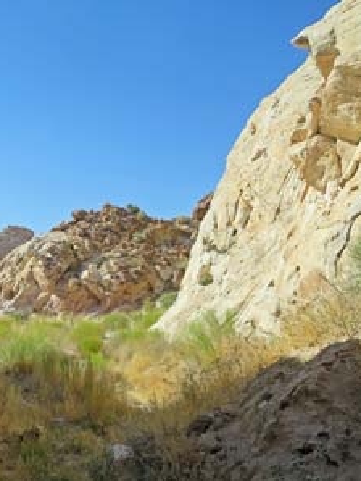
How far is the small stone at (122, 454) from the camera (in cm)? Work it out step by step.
Endpoints: (108, 452), (133, 452)
Actual span ≈ 17.5 cm
Span in the image = 133 - 108 = 25 px
Focal length ≈ 480 px
Distance = focal length × actual span / span in the image = 480 × 17.5 / 25 = 336.0 cm
